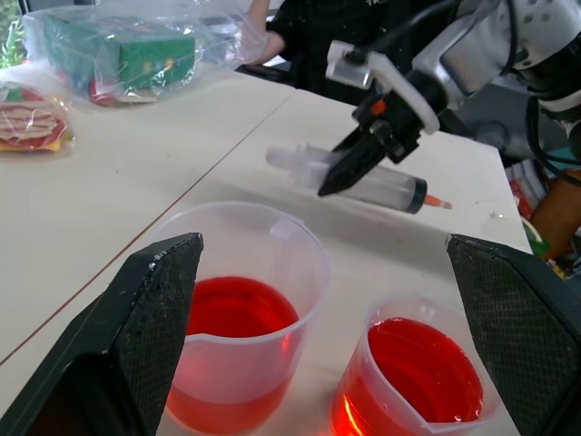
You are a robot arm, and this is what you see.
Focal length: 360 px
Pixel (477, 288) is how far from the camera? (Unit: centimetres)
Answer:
Approx. 8.6 cm
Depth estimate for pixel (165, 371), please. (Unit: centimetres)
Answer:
Approx. 7.4 cm
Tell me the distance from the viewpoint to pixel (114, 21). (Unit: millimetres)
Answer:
Approx. 498 mm
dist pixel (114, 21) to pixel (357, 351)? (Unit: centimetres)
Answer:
Approx. 54.5 cm
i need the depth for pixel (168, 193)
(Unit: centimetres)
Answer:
Approx. 36.3 cm
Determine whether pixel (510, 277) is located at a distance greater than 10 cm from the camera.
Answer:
No
